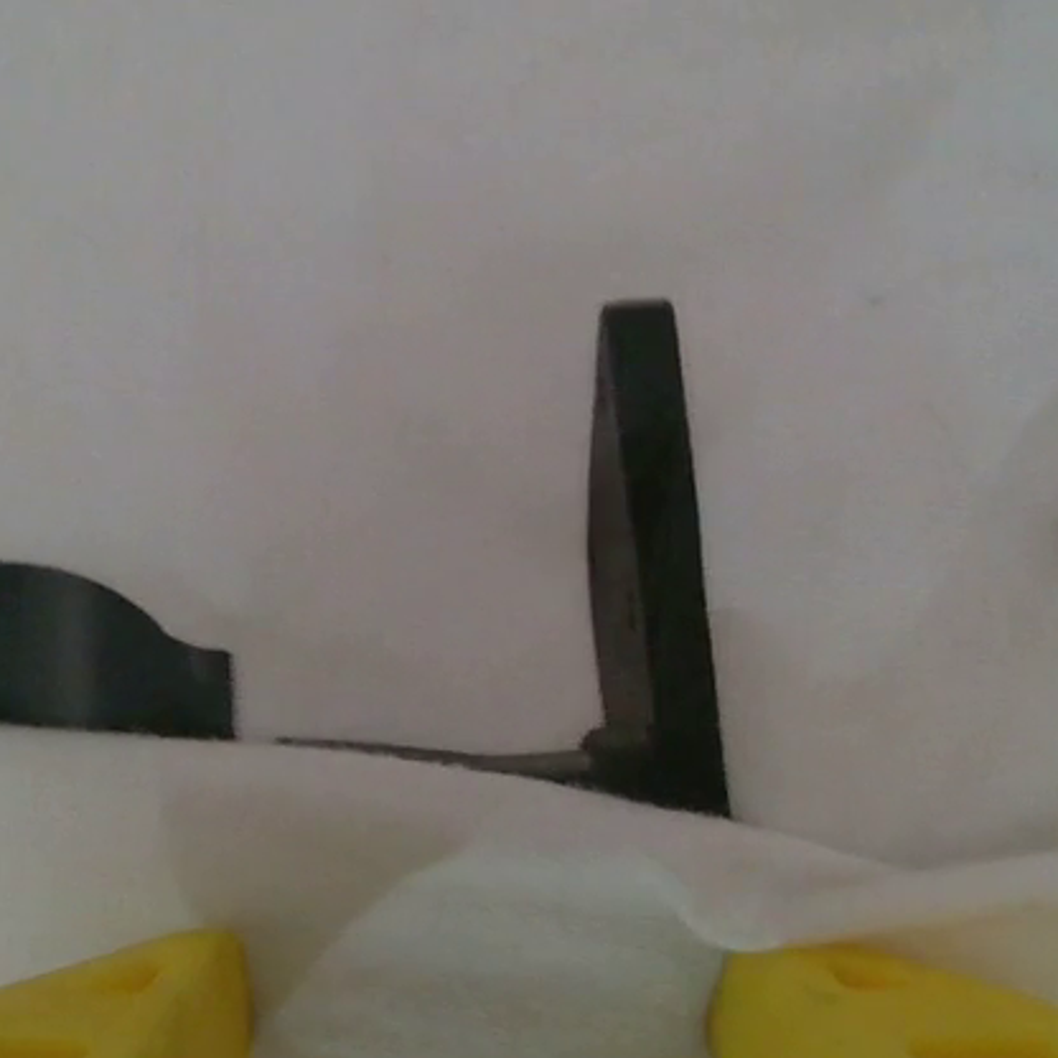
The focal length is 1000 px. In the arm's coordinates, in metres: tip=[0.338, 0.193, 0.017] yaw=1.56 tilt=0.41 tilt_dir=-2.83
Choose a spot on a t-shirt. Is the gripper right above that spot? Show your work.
T-shirt: at (479, 990)
Going straight down, the gripper lands at: (492, 973)
Gap right in the image ≈ 0.000 m
Gap up in the image ≈ 0.001 m
Image right, in the arm's axes = (cos(yaw), sin(yaw)) = (cos(1.56), sin(1.56)) = (0.011, 1.000)
Image up, in the arm's axes = (-sin(yaw), cos(yaw)) = (-1.000, 0.011)
Move = gap right * image right + gap up * image up = 0.000 * (0.011, 1.000) + 0.001 * (-1.000, 0.011) = (-0.001, 0.000) m
Goal = tip + move = (0.338, 0.193) + (-0.001, 0.000) = (0.337, 0.193) m
Length of the move = sqrt((-0.001)^2 + 0.000^2) = 0.001 m
Lined up (within 0.02 m)? 0.001 < 0.02, so yes
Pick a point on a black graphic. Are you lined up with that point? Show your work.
Black graphic: at (642, 545)
Going straight down, the gripper lands at: (492, 973)
Gap right in the image ≈ 0.014 m
Gap up in the image ≈ 0.040 m
Image right, in the arm's axes = (cos(yaw), sin(yaw)) = (cos(1.56), sin(1.56)) = (0.011, 1.000)
Image up, in the arm's axes = (-sin(yaw), cos(yaw)) = (-1.000, 0.011)
Move = gap right * image right + gap up * image up = 0.014 * (0.011, 1.000) + 0.040 * (-1.000, 0.011) = (-0.040, 0.014) m
Goal = tip + move = (0.338, 0.193) + (-0.040, 0.014) = (0.298, 0.207) m
Length of the move = sqrt((-0.040)^2 + 0.014^2) = 0.042 m
Lined up (within 0.02 m)? 0.042 >= 0.02, so no
